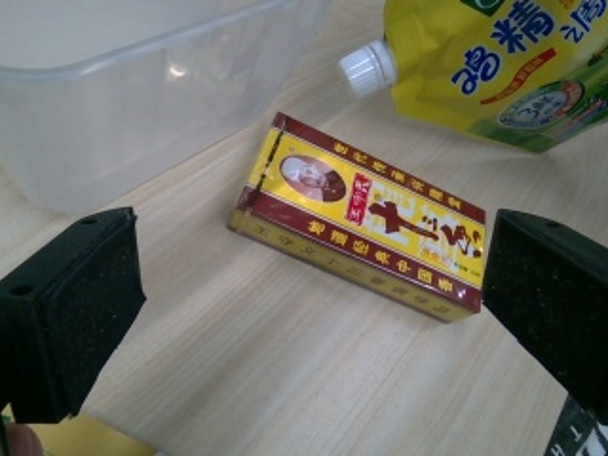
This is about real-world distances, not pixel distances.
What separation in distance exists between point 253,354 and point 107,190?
0.294ft

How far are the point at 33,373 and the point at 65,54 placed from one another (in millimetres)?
193

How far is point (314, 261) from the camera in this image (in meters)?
0.192

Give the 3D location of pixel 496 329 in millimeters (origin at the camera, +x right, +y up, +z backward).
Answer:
(100, -53, -219)

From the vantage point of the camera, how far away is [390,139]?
25.4 centimetres

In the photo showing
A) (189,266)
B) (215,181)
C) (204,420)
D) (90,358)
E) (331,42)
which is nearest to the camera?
(90,358)

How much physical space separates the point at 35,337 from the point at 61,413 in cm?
1.5

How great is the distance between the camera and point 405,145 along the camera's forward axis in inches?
10.08

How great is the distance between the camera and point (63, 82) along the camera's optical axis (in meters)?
0.092

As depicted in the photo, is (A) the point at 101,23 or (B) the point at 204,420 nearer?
(B) the point at 204,420

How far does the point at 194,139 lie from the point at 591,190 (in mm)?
283

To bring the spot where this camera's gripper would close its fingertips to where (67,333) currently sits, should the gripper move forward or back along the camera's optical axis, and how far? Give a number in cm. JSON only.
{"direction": "back", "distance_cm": 4.7}

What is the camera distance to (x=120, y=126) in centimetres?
12.6

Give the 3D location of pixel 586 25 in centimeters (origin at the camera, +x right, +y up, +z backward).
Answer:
(12.8, 9.2, -19.3)

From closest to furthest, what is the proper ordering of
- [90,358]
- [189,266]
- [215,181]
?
[90,358] < [189,266] < [215,181]

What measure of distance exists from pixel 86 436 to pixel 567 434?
24.6 centimetres

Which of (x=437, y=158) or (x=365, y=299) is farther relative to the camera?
(x=437, y=158)

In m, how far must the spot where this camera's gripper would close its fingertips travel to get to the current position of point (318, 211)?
0.071

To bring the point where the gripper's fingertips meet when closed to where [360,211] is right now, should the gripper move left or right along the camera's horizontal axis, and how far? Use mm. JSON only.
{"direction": "right", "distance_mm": 22}

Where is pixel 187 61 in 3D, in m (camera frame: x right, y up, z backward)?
(-0.035, 0.050, -0.121)

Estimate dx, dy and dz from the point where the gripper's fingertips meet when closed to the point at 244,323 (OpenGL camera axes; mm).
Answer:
(-29, -33, -60)

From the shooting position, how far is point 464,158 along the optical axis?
10.62 inches

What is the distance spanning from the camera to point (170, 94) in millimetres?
130

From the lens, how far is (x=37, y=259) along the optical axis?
0.071 metres

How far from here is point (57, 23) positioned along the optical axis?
0.207 meters

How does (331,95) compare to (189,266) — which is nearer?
(189,266)

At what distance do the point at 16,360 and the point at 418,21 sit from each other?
0.634 feet
